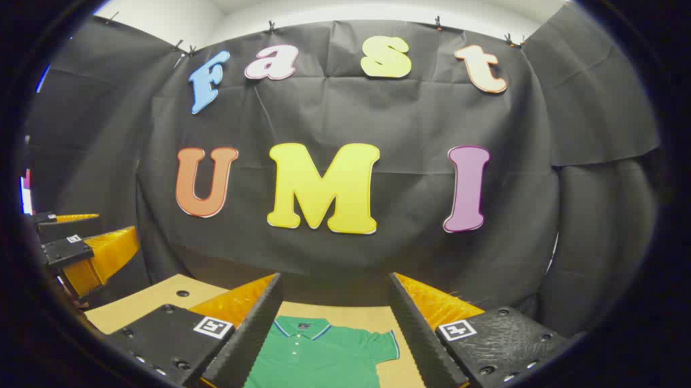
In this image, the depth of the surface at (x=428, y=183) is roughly 63.7 cm.
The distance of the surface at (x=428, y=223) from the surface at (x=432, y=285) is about 29.1 cm.
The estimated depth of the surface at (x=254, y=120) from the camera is 69.2 cm.
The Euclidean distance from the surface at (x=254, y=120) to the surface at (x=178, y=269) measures 80.5 cm.
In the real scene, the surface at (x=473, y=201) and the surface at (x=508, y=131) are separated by 36.2 cm, point to point.
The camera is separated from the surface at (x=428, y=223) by 63.7 cm.
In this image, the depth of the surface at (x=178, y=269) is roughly 67.9 cm.
